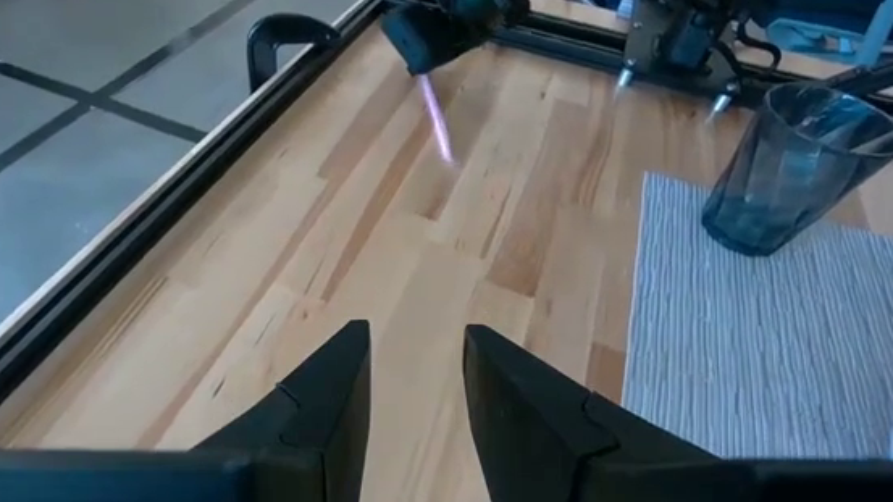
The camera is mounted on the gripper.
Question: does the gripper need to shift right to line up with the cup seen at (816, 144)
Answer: yes

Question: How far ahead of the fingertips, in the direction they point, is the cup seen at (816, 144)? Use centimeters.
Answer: approx. 26 centimeters

